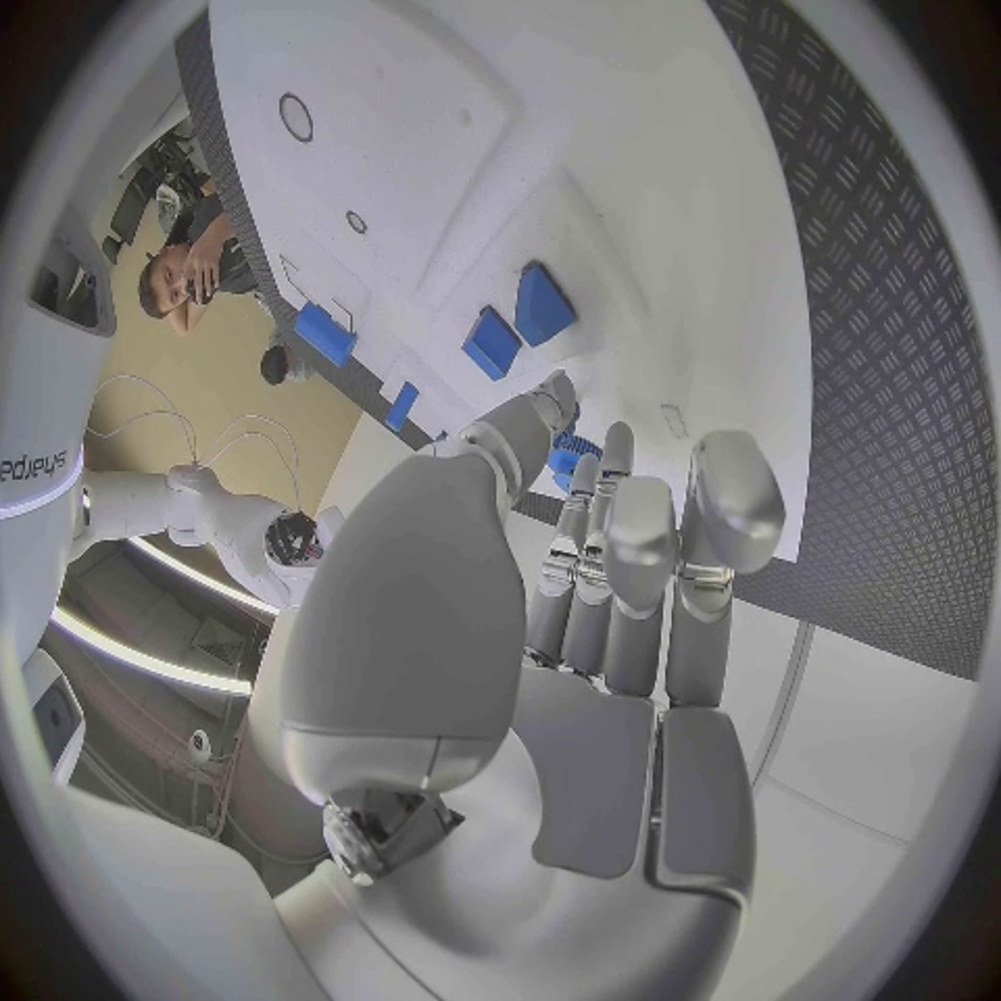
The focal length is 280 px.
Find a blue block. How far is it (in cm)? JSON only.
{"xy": [543, 311], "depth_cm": 8.7}
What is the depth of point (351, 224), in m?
0.105
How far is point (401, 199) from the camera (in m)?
0.083
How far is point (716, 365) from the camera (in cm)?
7.9
